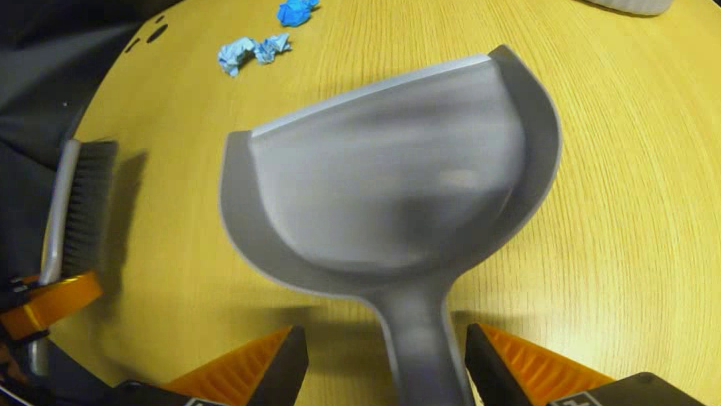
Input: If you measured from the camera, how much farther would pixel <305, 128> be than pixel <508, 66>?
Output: 4.1 centimeters
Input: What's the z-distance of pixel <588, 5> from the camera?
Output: 18.4 centimeters
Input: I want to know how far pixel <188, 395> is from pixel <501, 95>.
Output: 22.7 centimeters
